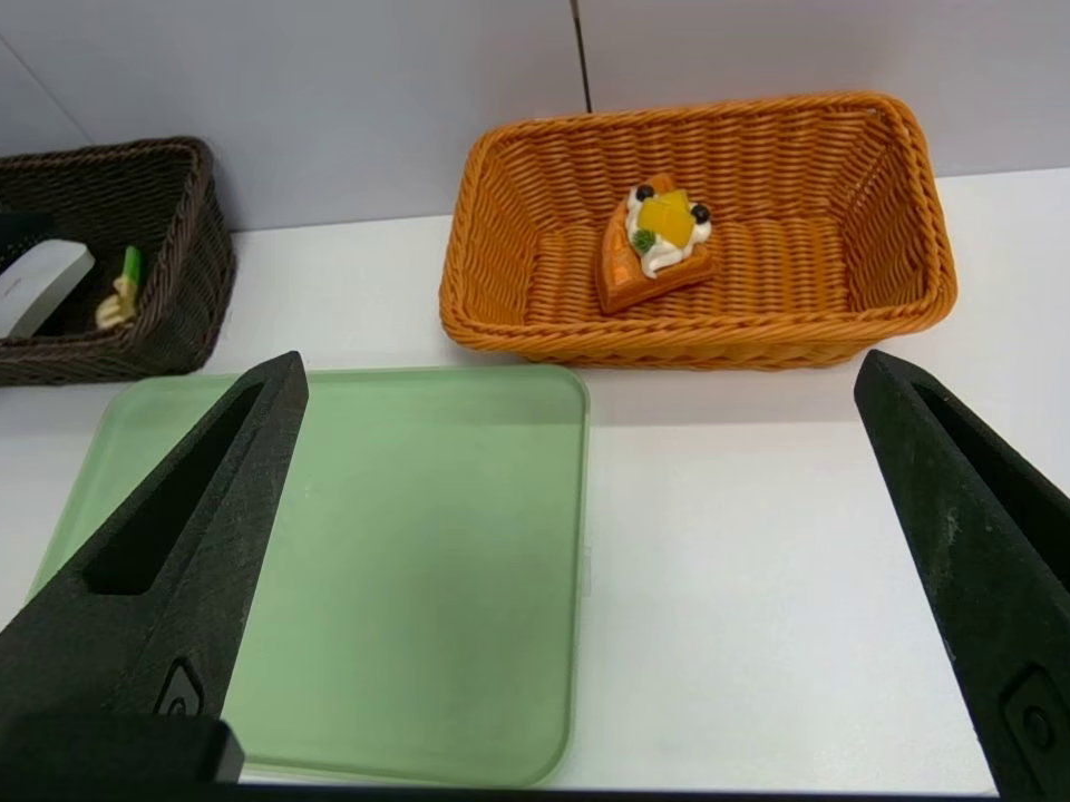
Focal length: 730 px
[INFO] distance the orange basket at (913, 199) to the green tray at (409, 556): 37.6 cm
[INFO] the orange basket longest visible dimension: 29.6 cm
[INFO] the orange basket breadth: 18.2 cm
